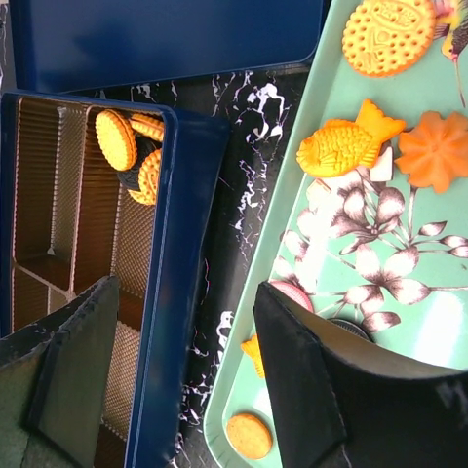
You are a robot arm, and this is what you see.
In image coordinates, the lid at (73, 44) lies on the following side of the gripper: left.
The lid at (73, 44) is the target; the vertical direction the green tray at (447, 327) needs to travel in the image is up.
The vertical direction in the picture that takes the orange cookie at (388, 33) to the green tray at (447, 327) is down.
If the robot picked up the green tray at (447, 327), it would carry it to the lid at (73, 44) by moving it to the left in the frame.
In the image, the sideways direction away from the orange cookie at (388, 33) for the gripper is left.
the orange cookie at (388, 33) is the destination; in depth from the camera, the lid at (73, 44) goes closer
the lid at (73, 44) is the destination; in depth from the camera, the green tray at (447, 327) goes farther
